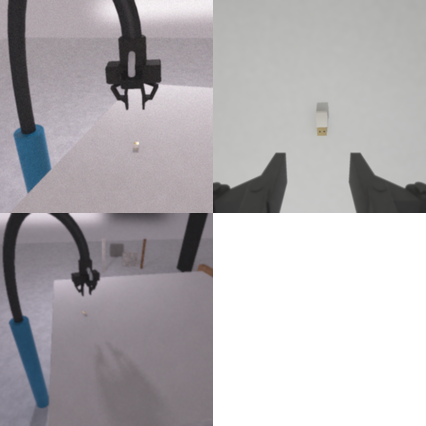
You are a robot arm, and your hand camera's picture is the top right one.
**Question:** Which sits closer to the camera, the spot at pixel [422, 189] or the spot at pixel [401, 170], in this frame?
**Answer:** The spot at pixel [422, 189]

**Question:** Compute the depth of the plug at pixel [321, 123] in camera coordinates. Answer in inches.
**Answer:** 8.3 inches

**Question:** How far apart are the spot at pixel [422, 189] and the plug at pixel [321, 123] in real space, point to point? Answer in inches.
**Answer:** 6.1 inches

